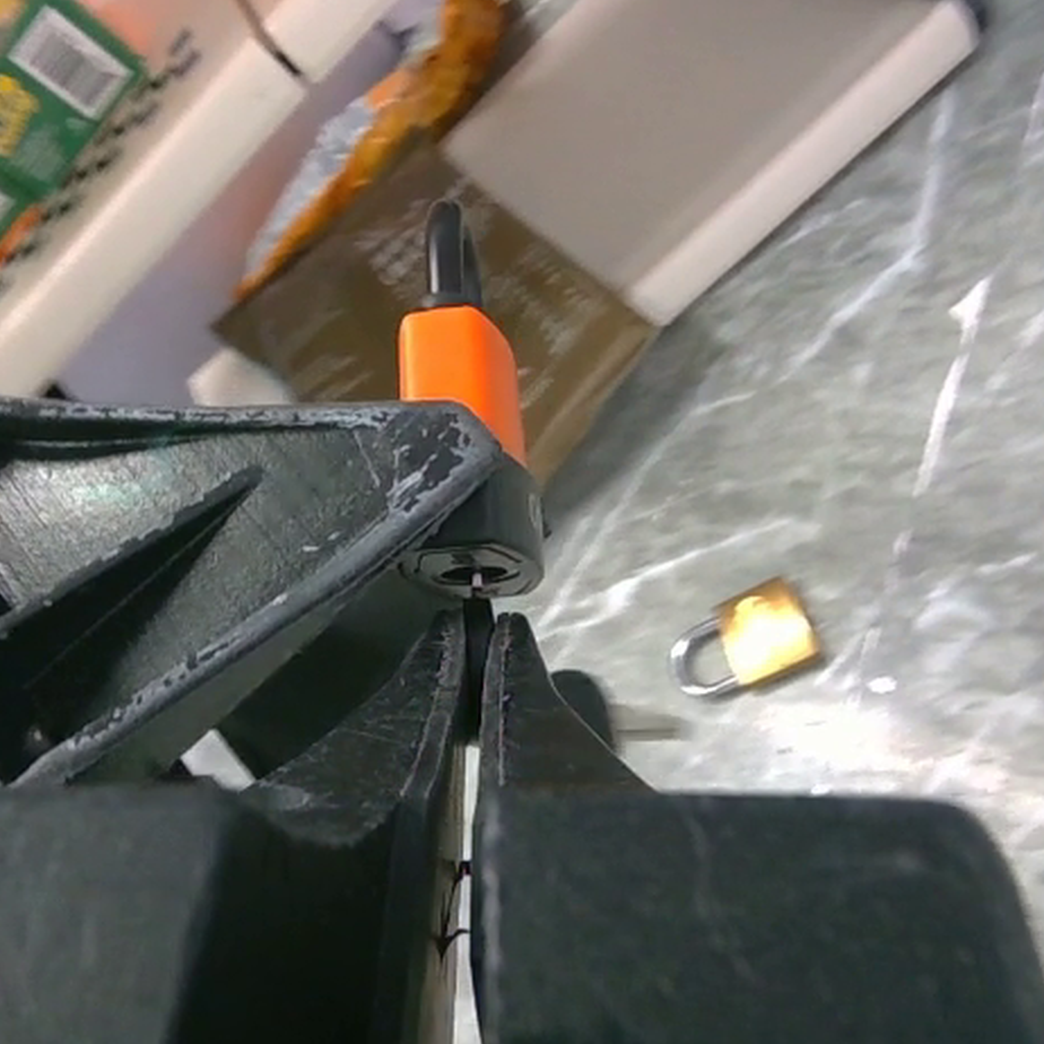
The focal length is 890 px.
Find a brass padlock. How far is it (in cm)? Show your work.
Pixel: (753, 633)
Edges: (723, 603), (761, 685)
Span in the image = sqrt((761 - 723)^2 + (685 - 603)^2) = 90 px
Real span ≈ 3.6 cm
Distance = focal length * real span / span in the image = 890 * 3.6 / 90 = 35.6 cm
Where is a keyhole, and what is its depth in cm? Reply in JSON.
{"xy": [477, 566], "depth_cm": 15.0}
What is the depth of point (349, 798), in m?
0.074
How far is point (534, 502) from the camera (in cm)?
14.9
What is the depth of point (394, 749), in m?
0.088
